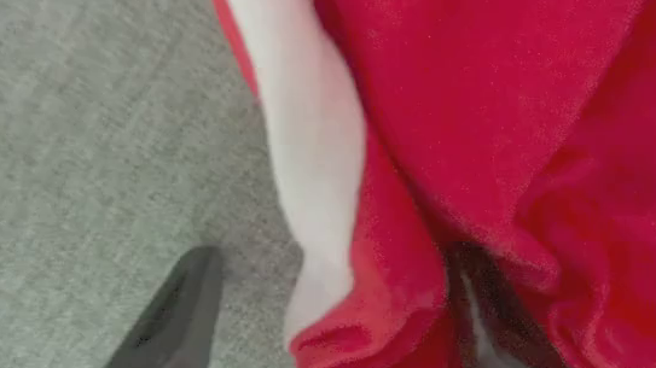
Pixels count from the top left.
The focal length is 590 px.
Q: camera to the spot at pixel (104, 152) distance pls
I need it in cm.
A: 9.7 cm
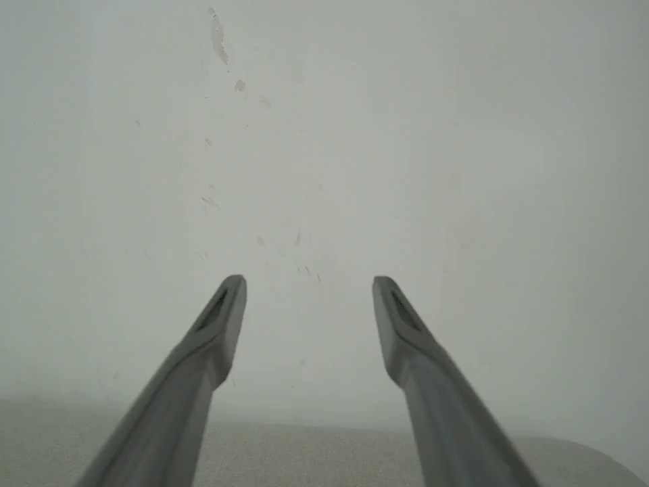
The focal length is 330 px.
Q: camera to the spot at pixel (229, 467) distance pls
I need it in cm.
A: 36.5 cm
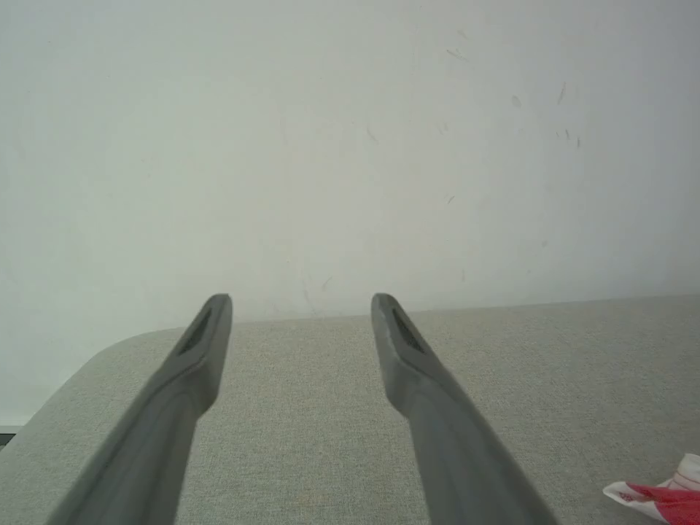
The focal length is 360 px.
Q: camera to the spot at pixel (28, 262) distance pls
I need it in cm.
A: 57.9 cm
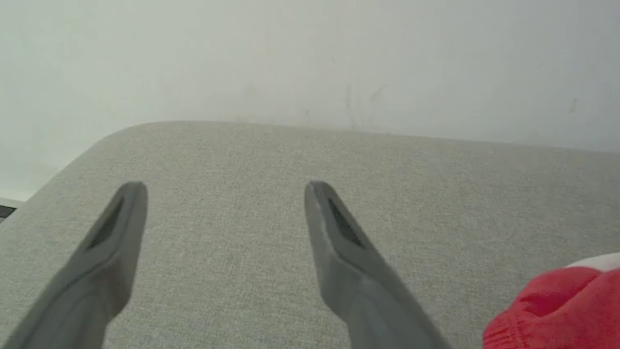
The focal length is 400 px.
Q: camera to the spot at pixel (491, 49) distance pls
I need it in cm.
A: 51.6 cm
